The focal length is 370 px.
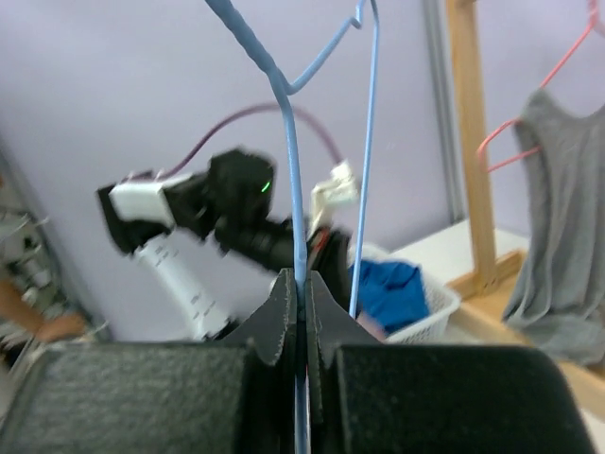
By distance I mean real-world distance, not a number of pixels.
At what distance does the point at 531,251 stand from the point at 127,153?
753 mm

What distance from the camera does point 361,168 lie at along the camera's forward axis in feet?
3.28

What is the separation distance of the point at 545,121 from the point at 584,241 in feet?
0.65

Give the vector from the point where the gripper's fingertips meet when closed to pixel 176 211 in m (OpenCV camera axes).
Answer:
(-0.151, -0.043, 0.286)

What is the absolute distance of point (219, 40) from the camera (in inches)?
30.49

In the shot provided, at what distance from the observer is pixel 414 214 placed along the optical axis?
3.635 ft

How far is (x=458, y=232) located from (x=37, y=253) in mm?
1045

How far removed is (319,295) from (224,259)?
2.763 ft

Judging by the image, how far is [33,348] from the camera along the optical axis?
107.3cm

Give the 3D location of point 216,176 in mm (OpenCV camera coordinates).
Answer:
(-91, -56, 376)

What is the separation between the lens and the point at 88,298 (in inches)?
32.31

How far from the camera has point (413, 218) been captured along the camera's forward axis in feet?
3.65

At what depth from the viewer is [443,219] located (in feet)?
3.79

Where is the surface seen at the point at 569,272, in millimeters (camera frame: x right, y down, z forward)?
(363, 58, 505)

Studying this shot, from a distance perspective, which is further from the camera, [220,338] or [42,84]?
[42,84]

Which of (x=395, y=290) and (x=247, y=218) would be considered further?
(x=395, y=290)

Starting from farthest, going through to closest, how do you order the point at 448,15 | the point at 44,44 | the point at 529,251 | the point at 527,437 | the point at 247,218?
the point at 44,44, the point at 448,15, the point at 529,251, the point at 247,218, the point at 527,437

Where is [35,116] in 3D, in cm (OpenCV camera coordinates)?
(-51.4, -21.7, 69.4)

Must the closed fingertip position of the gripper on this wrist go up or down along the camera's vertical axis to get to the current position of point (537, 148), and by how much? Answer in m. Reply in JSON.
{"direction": "up", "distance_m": 0.113}

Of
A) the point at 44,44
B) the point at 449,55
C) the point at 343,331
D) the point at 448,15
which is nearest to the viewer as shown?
the point at 343,331

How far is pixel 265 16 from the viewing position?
796mm

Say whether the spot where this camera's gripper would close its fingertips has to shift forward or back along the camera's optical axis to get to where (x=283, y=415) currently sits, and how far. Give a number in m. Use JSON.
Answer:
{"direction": "back", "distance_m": 0.092}

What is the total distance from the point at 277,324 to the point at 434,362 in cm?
6.2

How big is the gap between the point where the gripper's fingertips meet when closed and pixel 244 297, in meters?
0.86

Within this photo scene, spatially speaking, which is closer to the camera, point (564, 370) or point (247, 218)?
point (247, 218)

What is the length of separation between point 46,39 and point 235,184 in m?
0.59

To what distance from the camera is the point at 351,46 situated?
2.950 ft
